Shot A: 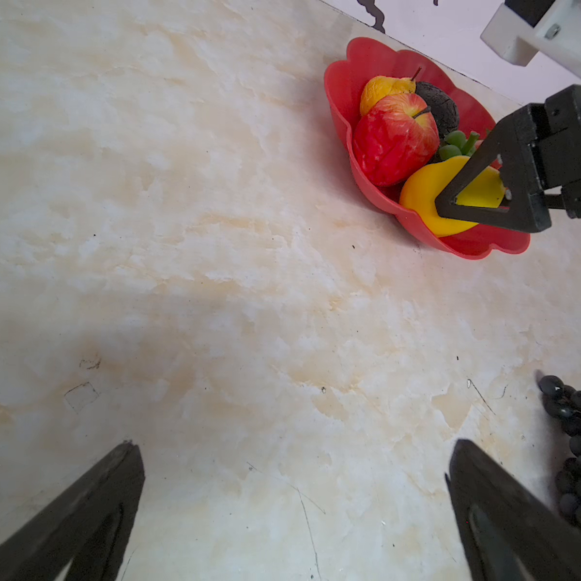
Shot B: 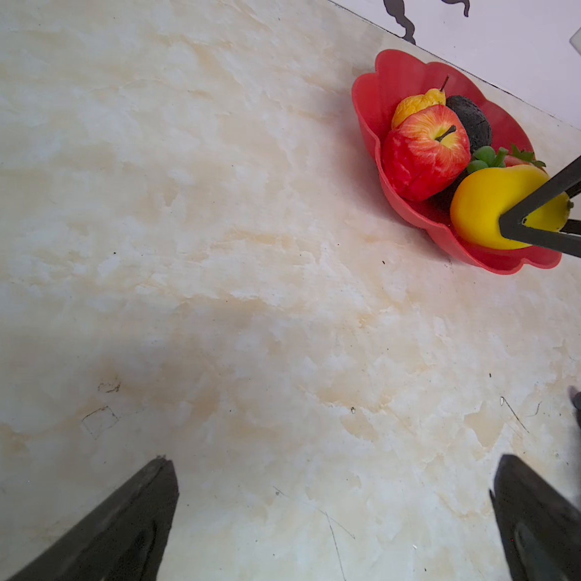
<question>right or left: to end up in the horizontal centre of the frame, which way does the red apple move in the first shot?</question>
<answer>left</answer>
